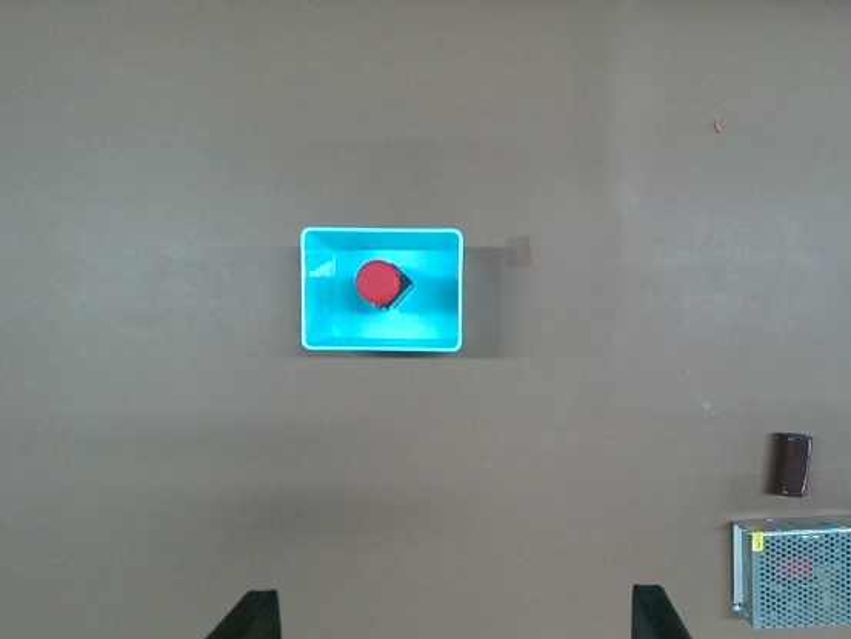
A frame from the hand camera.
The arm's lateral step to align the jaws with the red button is 9.4 cm left.
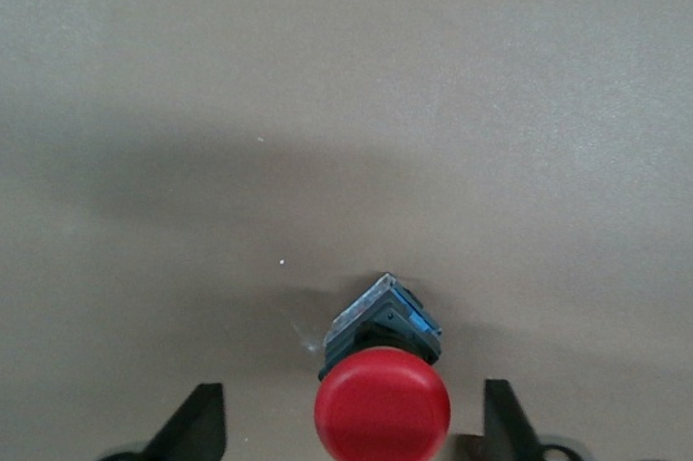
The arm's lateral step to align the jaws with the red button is 0.9 cm right.
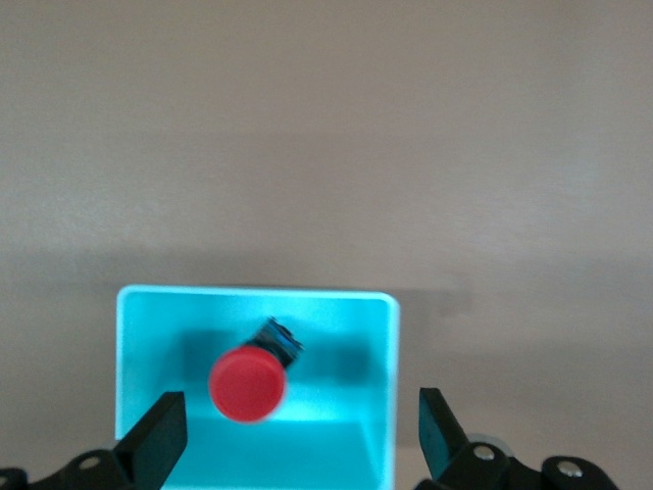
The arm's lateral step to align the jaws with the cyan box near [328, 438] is 0.9 cm right.
